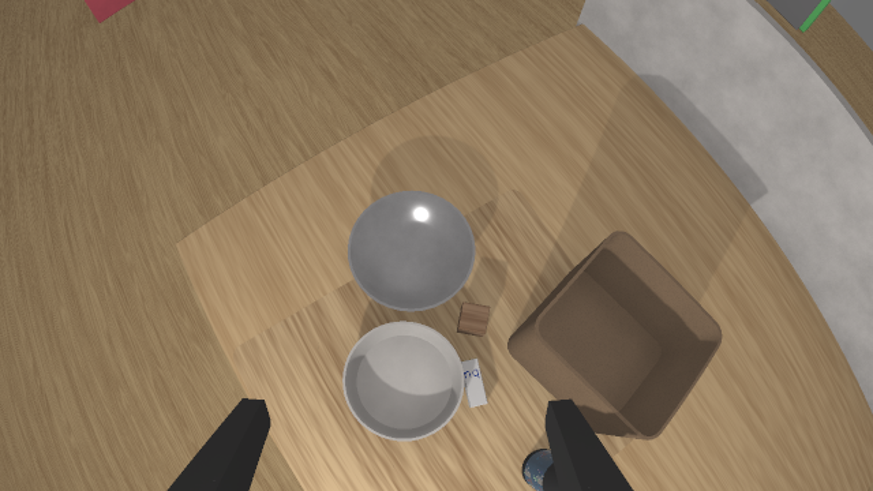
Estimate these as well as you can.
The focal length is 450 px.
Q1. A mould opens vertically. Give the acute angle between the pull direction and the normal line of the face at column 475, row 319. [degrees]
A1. 0 degrees

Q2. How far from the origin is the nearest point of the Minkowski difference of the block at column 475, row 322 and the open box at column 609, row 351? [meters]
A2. 0.03m

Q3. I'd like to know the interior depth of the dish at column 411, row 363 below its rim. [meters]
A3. 0.03m

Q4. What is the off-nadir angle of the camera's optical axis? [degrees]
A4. 20 degrees

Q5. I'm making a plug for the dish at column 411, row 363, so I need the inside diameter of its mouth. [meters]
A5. 0.12m

